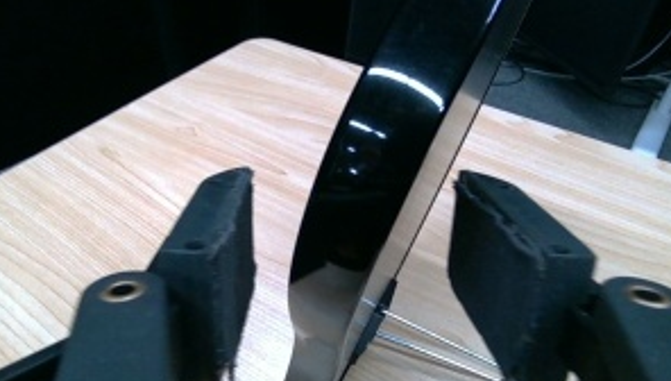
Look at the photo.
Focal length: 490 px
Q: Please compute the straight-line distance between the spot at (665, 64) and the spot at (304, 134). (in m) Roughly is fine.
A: I get 1.75 meters.
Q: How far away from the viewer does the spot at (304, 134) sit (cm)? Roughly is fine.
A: Approximately 40 centimeters.
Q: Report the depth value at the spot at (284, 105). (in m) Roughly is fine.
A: Its depth is about 0.44 meters.
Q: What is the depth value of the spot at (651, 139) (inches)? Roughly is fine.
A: 59 inches.
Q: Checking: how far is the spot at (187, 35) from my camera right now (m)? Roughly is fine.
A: The camera is 1.20 meters from the spot at (187, 35).
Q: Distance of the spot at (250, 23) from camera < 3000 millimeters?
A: Yes.
